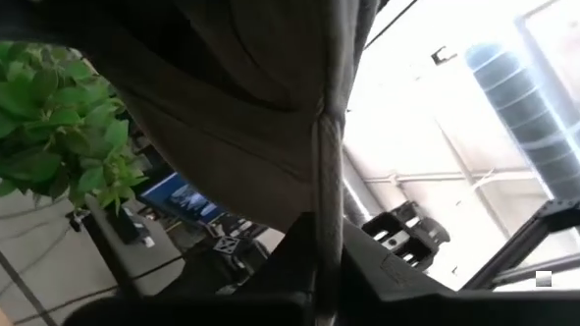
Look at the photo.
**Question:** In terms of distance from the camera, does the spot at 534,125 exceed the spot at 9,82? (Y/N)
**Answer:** Y.

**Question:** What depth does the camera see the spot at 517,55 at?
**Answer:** 1.50 m.

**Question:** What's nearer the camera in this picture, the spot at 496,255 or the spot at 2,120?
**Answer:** The spot at 2,120.

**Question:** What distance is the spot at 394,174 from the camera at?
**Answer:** 3.95 m.

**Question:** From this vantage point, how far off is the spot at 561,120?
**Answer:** 1.53 m.

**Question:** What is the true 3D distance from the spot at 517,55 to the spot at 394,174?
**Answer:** 2.55 m.

